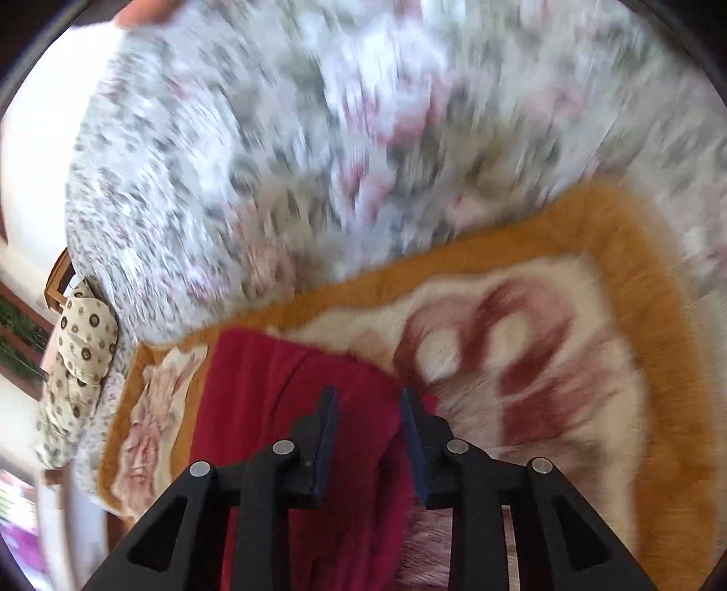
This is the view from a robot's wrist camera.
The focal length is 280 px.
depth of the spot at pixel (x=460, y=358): 18.1 cm.
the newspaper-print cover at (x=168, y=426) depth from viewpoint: Not in the image.
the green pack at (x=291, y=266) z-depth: Green pack not found.
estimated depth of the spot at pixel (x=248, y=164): 25.5 cm.
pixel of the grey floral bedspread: (x=318, y=159)
